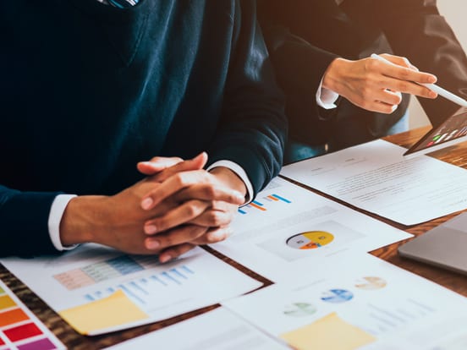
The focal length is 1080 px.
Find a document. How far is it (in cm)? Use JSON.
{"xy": [394, 182], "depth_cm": 140.5}
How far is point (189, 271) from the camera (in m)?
1.143
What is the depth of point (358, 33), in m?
1.772
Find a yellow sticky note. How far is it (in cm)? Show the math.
Location: (103, 314)
Endpoints: (63, 318), (142, 310)
Apparent size = sqrt((142 - 63)**2 + (318 - 310)**2) = 79 px
Real size ~ 7.8 cm
Depth = focal length * real size / apparent size = 1080 * 7.8 / 79 = 106.6 cm
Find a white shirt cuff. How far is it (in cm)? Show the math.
Location: (57, 221)
Endpoints: (57, 249), (60, 194)
Apparent size = sqrt((60 - 57)**2 + (249 - 194)**2) = 55 px
Real size ~ 5.9 cm
Depth = focal length * real size / apparent size = 1080 * 5.9 / 55 = 115.9 cm
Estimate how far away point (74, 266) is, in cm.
114.9
